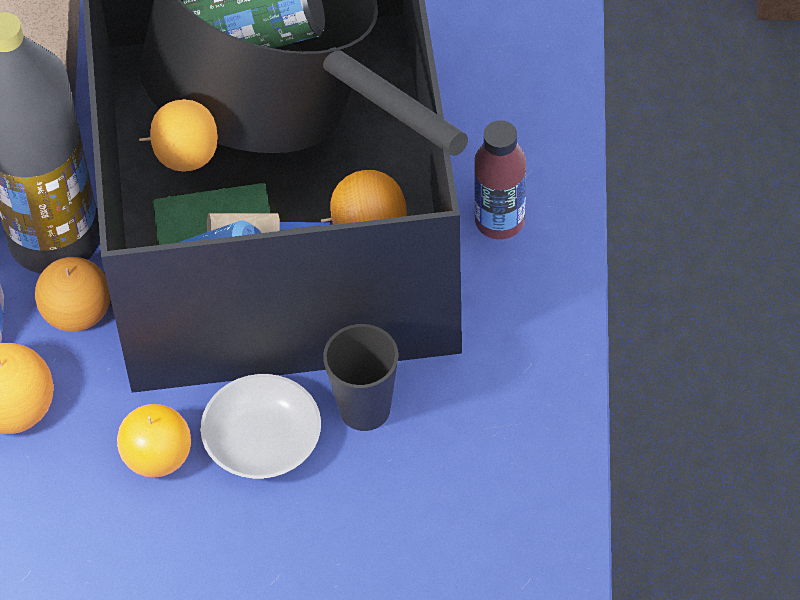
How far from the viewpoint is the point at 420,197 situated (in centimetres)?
247.0

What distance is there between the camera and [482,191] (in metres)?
2.392

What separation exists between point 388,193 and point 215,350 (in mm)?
207

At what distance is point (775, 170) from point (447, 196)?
140.3cm

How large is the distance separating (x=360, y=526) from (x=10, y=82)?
0.486 metres

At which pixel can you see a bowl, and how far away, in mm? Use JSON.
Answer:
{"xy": [260, 426], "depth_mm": 2339}

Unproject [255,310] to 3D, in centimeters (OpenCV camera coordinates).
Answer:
(-12.5, 0.9, 227.8)

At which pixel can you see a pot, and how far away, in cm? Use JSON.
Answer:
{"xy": [276, 81], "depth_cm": 232.4}

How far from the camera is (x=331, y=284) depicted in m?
2.258

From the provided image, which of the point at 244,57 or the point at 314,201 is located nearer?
the point at 244,57

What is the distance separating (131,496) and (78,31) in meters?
0.527

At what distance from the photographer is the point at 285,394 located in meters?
2.346

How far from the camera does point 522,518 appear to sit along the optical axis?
2286 millimetres

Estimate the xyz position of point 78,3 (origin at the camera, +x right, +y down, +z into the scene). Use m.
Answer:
(-0.318, -0.293, 2.601)

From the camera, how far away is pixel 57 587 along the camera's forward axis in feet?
7.424

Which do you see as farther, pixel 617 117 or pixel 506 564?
pixel 617 117

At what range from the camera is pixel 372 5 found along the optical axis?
2405mm

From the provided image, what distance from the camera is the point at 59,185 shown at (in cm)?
233.2

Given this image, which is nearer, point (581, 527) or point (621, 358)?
point (581, 527)
